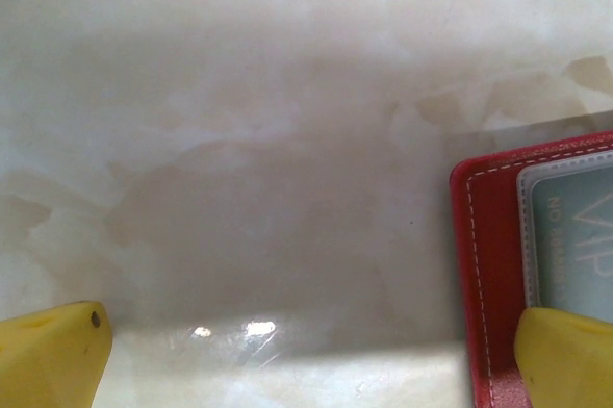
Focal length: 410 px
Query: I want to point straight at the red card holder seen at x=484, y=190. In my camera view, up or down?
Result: up
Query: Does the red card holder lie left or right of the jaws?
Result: right
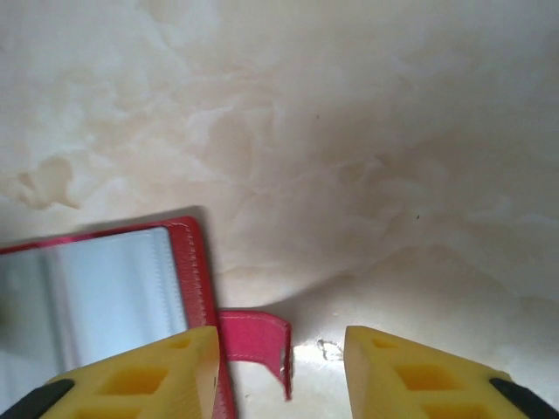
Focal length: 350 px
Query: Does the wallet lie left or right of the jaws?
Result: left
